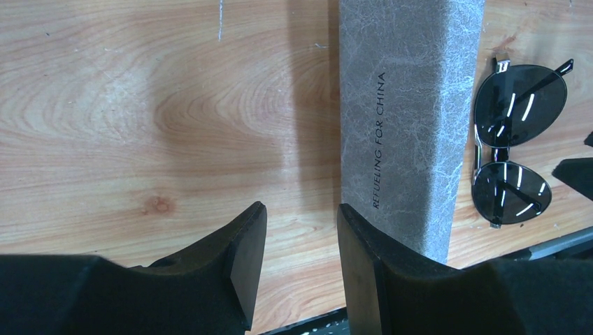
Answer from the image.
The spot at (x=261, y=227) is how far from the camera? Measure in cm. Roughly 13.1 centimeters.
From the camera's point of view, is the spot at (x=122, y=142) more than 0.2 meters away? no
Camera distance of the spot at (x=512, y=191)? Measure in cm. That's 24.6 centimeters.
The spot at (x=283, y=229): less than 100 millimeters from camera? no
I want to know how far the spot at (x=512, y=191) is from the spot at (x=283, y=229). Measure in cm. My estimate is 19.2 centimeters.
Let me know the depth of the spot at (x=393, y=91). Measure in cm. Close to 12.7 centimeters.
